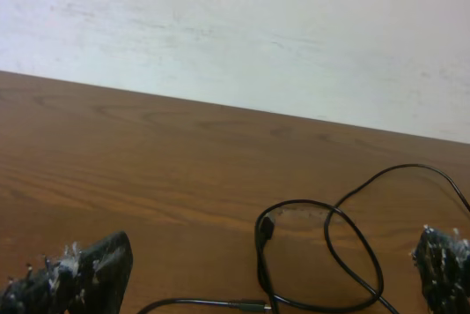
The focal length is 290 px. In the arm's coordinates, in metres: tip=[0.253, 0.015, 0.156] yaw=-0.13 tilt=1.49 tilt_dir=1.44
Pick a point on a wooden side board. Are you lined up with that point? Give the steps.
Wooden side board: pixel (161, 168)
Where the gripper would land if lowered vertically: below the image
Error right in the image ≈ -0.137 m
Error up in the image ≈ 0.276 m
Image right, in the arm's axes = (cos(yaw), sin(yaw)) = (cos(-0.13), sin(-0.13)) = (0.992, -0.130)
Image up, in the arm's axes = (-sin(yaw), cos(yaw)) = (0.130, 0.992)
Move = error right * image right + error up * image up = -0.137 * (0.992, -0.130) + 0.276 * (0.130, 0.992) = (-0.100, 0.292) m
Goal = tip + move = (0.253, 0.015) + (-0.100, 0.292) = (0.153, 0.307) m
Distance to move = sqrt((-0.100)^2 + 0.292^2) = 0.309 m
Lined up (within 0.02 m)? 0.309 >= 0.02, so no
